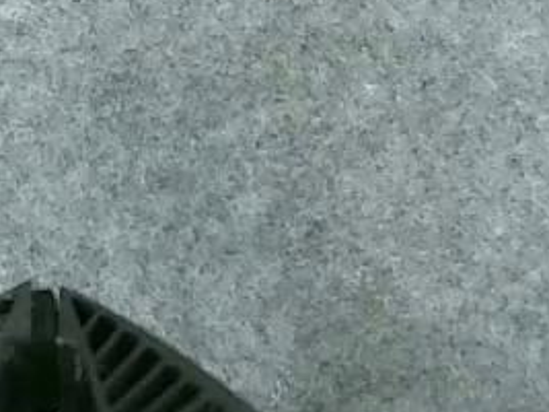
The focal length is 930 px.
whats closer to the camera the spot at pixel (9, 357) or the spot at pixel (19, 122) spot at pixel (9, 357)
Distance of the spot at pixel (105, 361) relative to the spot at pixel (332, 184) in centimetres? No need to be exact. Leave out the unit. 9
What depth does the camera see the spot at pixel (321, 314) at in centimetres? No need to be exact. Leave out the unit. 19
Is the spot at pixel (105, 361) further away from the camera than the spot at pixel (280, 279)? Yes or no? no
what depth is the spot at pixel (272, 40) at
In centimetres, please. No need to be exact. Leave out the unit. 20
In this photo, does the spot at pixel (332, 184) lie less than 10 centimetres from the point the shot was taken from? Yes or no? no
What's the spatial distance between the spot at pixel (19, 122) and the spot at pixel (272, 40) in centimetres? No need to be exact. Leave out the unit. 6
